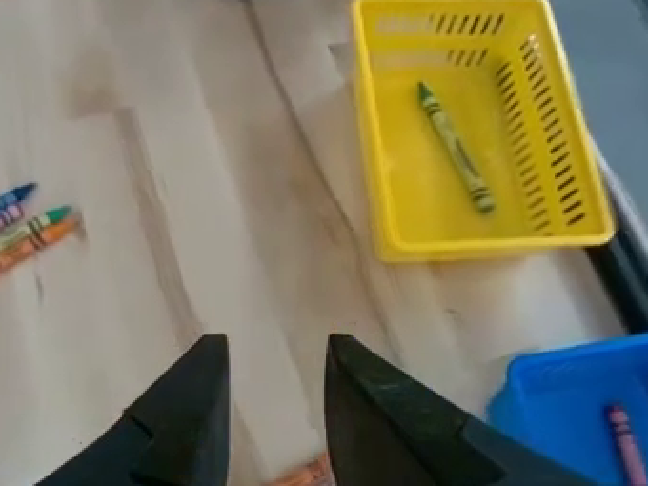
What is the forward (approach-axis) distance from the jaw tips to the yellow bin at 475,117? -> ~29.3 cm
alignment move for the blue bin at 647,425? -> right by 20.4 cm, down by 13.4 cm
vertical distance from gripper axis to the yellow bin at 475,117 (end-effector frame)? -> up by 0.9 cm
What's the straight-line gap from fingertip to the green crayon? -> ~29.4 cm
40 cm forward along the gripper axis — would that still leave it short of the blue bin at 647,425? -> no
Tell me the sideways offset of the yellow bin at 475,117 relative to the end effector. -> right by 13.6 cm
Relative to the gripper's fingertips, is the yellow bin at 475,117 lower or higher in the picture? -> higher
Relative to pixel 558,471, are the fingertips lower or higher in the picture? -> higher
